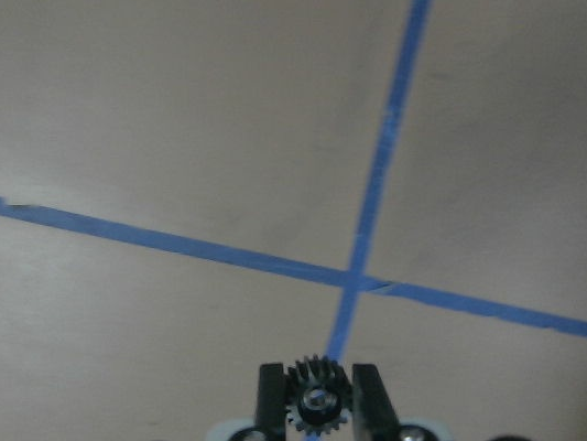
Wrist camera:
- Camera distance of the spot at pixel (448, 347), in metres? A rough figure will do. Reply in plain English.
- The camera sees the spot at pixel (448, 347) at a depth of 0.30 metres.
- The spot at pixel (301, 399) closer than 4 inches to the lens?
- No
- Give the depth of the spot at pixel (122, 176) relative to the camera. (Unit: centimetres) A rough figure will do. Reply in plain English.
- Seen from the camera, the spot at pixel (122, 176) lies at a depth of 27 centimetres.
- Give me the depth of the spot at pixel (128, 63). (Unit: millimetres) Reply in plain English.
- Measured from the camera, the spot at pixel (128, 63) is 255 millimetres away.
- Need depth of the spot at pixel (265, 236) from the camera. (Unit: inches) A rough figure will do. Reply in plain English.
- From the lens, the spot at pixel (265, 236) is about 11 inches away.
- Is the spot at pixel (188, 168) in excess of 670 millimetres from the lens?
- No
